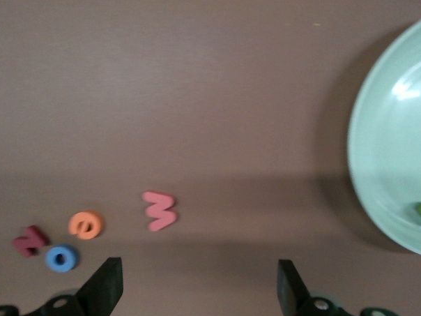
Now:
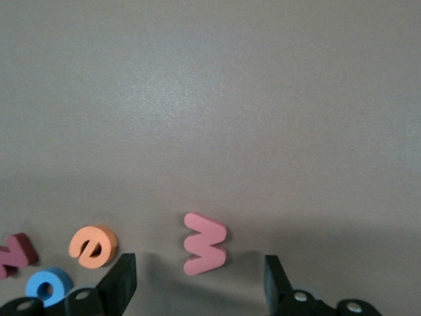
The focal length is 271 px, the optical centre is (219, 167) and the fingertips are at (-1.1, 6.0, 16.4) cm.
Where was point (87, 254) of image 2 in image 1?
[83, 231]
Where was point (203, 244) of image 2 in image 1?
[159, 210]
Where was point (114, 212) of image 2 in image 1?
[96, 199]
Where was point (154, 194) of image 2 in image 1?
[120, 182]
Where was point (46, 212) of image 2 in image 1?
[47, 207]
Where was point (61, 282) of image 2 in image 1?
[70, 252]
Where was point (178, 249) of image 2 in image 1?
[143, 216]
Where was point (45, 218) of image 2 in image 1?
[48, 212]
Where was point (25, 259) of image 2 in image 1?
[40, 242]
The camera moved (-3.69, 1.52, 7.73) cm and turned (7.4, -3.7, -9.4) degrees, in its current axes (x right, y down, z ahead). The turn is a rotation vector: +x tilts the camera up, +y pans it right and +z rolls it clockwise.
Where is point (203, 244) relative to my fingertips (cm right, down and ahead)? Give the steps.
Match in image 1: (159, 210)
Lens distortion: small
Without the rotation = (159, 210) rotated by (-7.4, 3.7, 9.4) degrees = (167, 237)
Disparity in x = 167 - 203 = -36 px
Pixels from centre = 167 - 219 = -52 px
Depth = (focal length · move right - pixels from centre · move ahead) / disparity = (271 · (-3.69) - (-52) · 7.73) / (-36) = (-999.99 - (-401.96)) / (-36) = -598.03 / (-36) = 16.6 cm
Right of the camera = (x - centre x) · depth / focal length = (203 - 219) · 16.6 / 271 = -1.0 cm
Down from the camera = (y - centre y) · depth / focal length = (244 - 167) · 16.6 / 271 = 4.7 cm
From the fingertips = (right, down, depth) - fingertips = (-1.0, 4.7, 16.6) - (-1.1, 6.0, 16.4) = (0.1, -1.3, 0.2) cm
Is that point where the fingertips would close? maybe
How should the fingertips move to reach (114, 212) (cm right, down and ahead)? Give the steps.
Match in image 1: (96, 199)
Lens distortion: small
Without the rotation = (96, 199) rotated by (-7.4, 3.7, 9.4) degrees = (108, 215)
Disparity in x = 108 - 114 = -6 px, too small to triangulate
Estimated depth ≈ 16.9 cm
Right of the camera = (x - centre x) · depth / focal length = (114 - 219) · 16.9 / 271 = -6.5 cm
Down from the camera = (y - centre y) · depth / focal length = (212 - 167) · 16.9 / 271 = 2.8 cm
From the fingertips = (right, down, depth) - fingertips = (-6.5, 2.8, 16.9) - (-1.1, 6.0, 16.4) = (-5.4, -3.2, 0.5) cm
Is that point where the fingertips would close? no
